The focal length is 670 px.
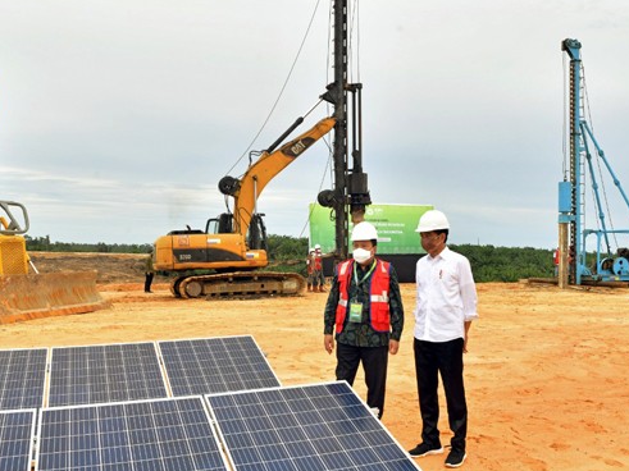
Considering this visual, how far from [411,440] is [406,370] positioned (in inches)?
138

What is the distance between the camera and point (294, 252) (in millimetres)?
43286

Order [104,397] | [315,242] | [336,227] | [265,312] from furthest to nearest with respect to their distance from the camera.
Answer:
[315,242], [336,227], [265,312], [104,397]

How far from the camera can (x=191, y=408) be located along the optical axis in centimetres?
447

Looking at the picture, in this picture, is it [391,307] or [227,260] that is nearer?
[391,307]

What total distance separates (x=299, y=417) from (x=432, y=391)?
2.02m

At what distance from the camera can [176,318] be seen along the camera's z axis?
55.6ft

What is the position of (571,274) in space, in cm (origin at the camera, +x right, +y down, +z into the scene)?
(1089, 165, 2862)

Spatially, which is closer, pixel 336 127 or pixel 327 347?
pixel 327 347

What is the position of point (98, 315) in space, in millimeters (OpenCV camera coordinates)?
(-5686, 2103, 17392)

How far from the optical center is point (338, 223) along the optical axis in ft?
84.6

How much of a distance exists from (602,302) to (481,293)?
5019 millimetres

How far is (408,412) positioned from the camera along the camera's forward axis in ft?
26.3

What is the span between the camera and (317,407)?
4.64 metres

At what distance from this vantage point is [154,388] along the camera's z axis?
6206mm

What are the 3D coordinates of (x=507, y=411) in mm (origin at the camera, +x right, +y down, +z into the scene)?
(2327, 2121, 8150)

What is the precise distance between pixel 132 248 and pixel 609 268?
135ft

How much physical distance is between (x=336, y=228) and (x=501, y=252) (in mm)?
27058

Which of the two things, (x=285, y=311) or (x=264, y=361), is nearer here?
(x=264, y=361)

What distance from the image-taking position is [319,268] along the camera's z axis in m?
26.0

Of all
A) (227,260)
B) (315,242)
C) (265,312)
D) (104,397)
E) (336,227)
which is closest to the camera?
(104,397)

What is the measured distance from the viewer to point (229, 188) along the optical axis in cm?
2411

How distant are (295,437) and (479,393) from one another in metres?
5.34
